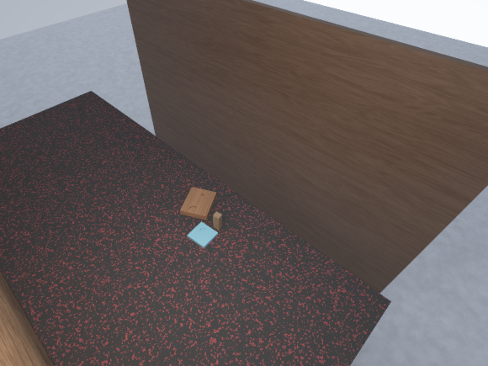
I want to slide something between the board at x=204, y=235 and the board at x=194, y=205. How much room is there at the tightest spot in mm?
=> about 16 mm
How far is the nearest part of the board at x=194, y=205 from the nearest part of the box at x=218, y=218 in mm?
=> about 33 mm
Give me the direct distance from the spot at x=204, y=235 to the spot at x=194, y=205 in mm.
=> about 113 mm
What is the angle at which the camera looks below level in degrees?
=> about 45 deg
